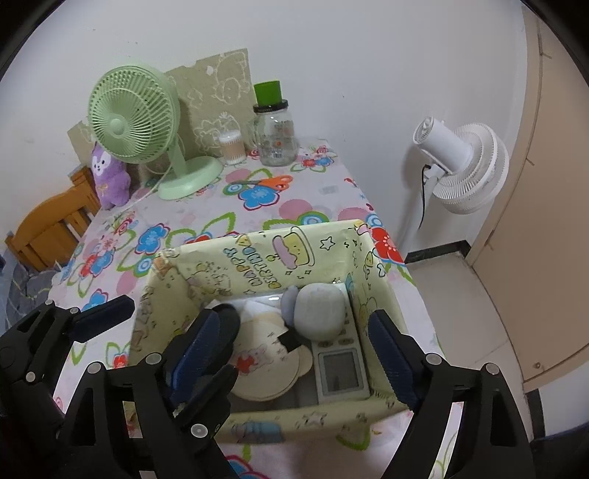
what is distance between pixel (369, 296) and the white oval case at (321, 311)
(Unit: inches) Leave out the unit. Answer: 1.8
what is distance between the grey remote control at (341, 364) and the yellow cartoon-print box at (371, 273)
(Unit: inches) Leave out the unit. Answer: 3.3
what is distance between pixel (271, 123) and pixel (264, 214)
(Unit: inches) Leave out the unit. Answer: 7.8
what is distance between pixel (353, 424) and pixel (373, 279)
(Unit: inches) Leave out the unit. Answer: 4.0
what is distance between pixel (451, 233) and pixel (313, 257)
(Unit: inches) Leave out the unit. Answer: 44.9
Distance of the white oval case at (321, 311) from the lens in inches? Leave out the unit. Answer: 7.3
